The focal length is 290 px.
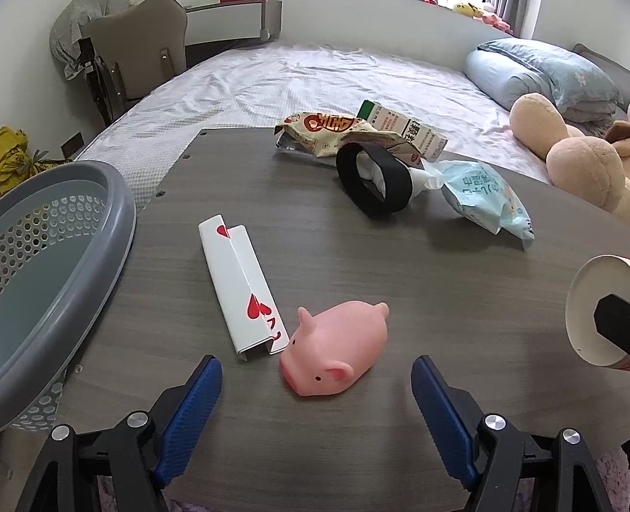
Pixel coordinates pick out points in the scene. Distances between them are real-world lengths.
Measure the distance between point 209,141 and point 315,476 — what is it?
28.7 centimetres

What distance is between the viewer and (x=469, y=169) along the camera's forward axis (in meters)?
0.18

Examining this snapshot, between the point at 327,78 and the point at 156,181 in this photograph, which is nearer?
the point at 156,181

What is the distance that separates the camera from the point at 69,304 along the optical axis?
0.11m

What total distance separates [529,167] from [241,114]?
0.66 m

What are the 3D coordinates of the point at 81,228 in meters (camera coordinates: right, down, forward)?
(-0.264, -0.040, 0.254)

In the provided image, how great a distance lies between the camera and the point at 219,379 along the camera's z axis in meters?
0.11

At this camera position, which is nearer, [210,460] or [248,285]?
[210,460]

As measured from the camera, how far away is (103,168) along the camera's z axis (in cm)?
19.7

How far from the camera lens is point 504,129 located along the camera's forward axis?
713 mm

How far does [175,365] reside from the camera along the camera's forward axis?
0.12 meters

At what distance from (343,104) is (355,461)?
26.14 inches

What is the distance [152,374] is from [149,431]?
0.07 metres

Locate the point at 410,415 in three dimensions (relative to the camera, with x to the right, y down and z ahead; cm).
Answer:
(4.4, 7.1, 11.4)

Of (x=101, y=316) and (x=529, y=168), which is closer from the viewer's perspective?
(x=101, y=316)

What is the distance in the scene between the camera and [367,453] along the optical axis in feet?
0.34

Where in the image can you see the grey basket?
(19, 295)

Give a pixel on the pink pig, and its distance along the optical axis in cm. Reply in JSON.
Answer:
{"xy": [334, 350], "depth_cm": 10.7}

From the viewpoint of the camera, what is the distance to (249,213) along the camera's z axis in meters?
0.20
